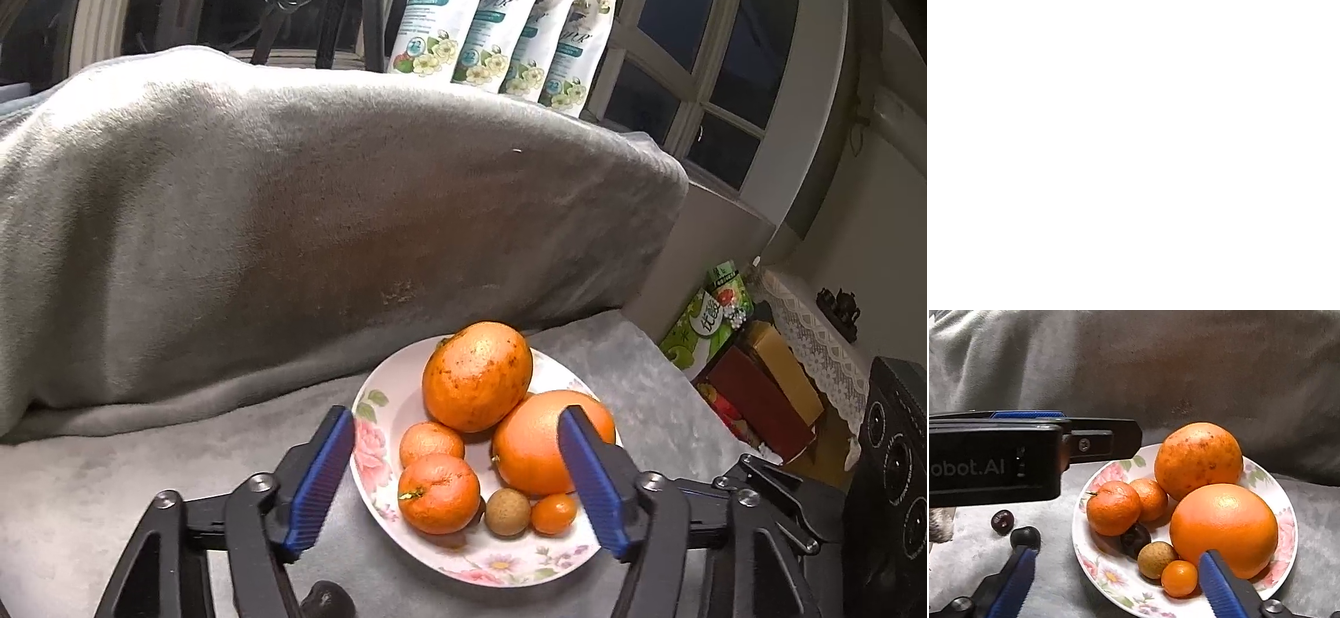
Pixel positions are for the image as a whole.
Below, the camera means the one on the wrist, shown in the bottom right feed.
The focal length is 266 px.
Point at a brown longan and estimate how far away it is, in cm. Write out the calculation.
Pixel: (1156, 560)
Edge pixels: (1142, 575), (1167, 543)
Span in the image = sqrt((1167 - 1142)^2 + (575 - 543)^2) = 41 px
Actual span: about 2.8 cm
Depth = focal length * actual span / span in the image = 266 * 2.8 / 41 = 18.2 cm
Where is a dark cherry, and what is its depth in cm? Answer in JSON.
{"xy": [1136, 540], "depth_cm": 19.2}
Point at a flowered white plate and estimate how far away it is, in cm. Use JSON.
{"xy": [1204, 615], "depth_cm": 13.8}
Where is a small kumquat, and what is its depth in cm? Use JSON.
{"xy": [1180, 577], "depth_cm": 15.2}
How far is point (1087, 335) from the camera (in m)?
0.218
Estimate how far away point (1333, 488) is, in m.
0.219
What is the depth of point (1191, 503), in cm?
17.0
